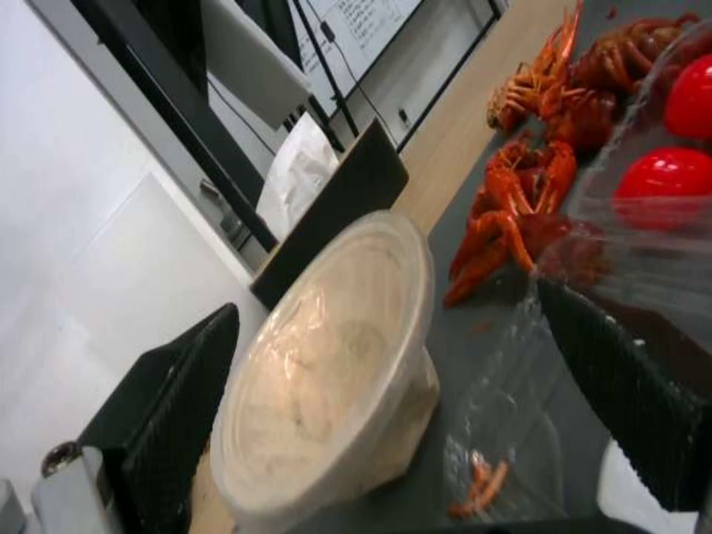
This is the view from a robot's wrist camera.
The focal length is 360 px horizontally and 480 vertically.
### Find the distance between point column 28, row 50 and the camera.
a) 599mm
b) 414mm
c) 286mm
b

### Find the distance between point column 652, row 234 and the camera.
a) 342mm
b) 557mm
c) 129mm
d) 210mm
c

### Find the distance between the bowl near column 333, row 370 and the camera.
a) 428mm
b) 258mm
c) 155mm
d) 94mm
b

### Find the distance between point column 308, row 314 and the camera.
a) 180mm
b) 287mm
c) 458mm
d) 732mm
b

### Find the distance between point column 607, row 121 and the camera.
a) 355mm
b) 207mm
b

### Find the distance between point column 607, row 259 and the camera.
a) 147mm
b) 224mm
a

